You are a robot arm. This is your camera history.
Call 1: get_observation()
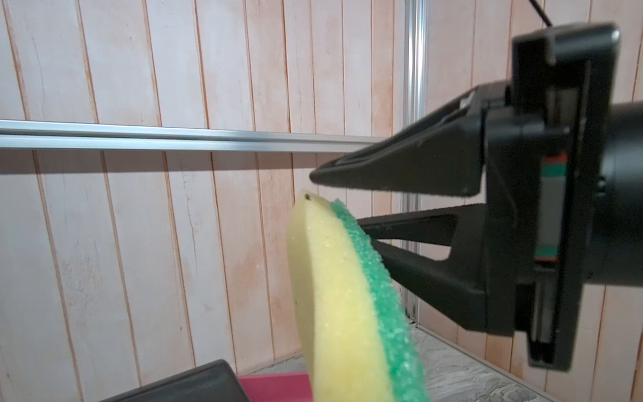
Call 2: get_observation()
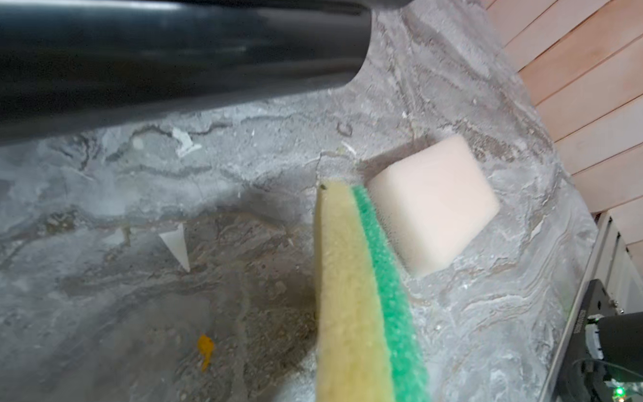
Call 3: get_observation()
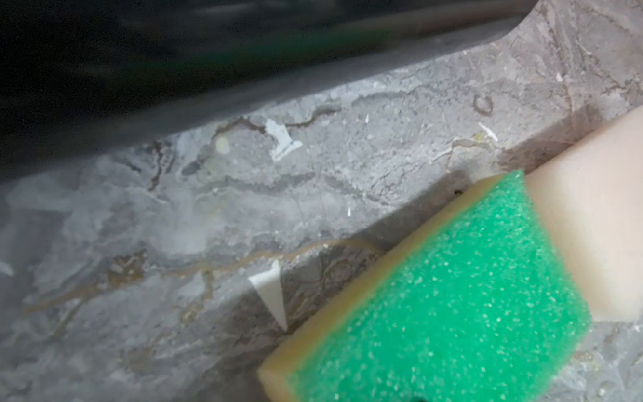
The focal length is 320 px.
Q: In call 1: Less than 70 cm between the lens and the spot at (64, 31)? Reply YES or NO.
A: YES
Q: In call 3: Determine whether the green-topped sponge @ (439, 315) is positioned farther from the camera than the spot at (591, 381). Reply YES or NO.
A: NO
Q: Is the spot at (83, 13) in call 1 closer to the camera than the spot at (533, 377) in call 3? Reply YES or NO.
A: NO
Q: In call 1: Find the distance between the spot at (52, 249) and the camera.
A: ~47.7 cm
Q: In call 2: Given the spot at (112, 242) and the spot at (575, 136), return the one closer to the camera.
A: The spot at (112, 242)
